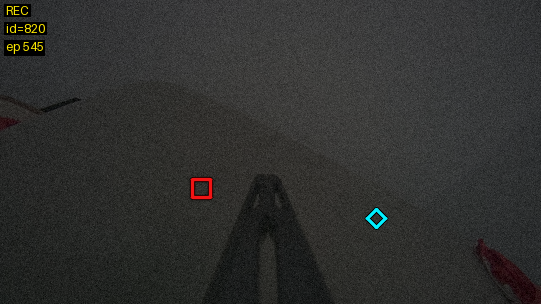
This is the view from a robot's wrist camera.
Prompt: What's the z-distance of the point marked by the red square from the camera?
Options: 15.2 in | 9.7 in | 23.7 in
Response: 9.7 in

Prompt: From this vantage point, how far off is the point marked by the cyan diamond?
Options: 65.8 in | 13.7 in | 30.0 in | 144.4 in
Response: 13.7 in

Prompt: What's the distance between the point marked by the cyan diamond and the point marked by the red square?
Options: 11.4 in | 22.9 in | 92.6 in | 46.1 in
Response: 11.4 in

